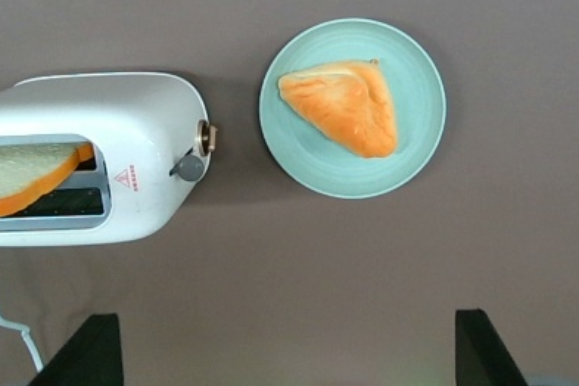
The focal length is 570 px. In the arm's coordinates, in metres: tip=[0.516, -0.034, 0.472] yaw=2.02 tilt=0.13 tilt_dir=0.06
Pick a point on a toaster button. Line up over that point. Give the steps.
Toaster button: at (190, 168)
Going straight down, the gripper lands at: (343, 52)
Error right in the picture ≈ -0.133 m
Error up in the picture ≈ -0.082 m
Picture right, in the arm's axes = (cos(yaw), sin(yaw)) = (cos(2.02), sin(2.02)) = (-0.434, 0.901)
Picture up, in the arm's axes = (-sin(yaw), cos(yaw)) = (-0.901, -0.434)
Move = error right × picture right + error up × picture up = -0.133 × (-0.434, 0.901) + (-0.082) × (-0.901, -0.434) = (0.132, -0.084) m
Goal = tip + move = (0.516, -0.034) + (0.132, -0.084) = (0.648, -0.118) m
Distance to move = √(0.132² + (-0.084)²) = 0.156 m
Lined up before moving (within 0.02 m)? 0.156 ≥ 0.02, so no
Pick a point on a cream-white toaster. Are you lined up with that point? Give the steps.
Cream-white toaster: at (153, 155)
Going straight down, the gripper lands at: (343, 52)
Error right in the picture ≈ -0.159 m
Error up in the picture ≈ -0.064 m
Picture right, in the arm's axes = (cos(yaw), sin(yaw)) = (cos(2.02), sin(2.02)) = (-0.434, 0.901)
Picture up, in the arm's axes = (-sin(yaw), cos(yaw)) = (-0.901, -0.434)
Move = error right × picture right + error up × picture up = -0.159 × (-0.434, 0.901) + (-0.064) × (-0.901, -0.434) = (0.127, -0.115) m
Goal = tip + move = (0.516, -0.034) + (0.127, -0.115) = (0.643, -0.149) m
Distance to move = √(0.127² + (-0.115)²) = 0.171 m
Lined up (within 0.02 m)? 0.171 ≥ 0.02, so no
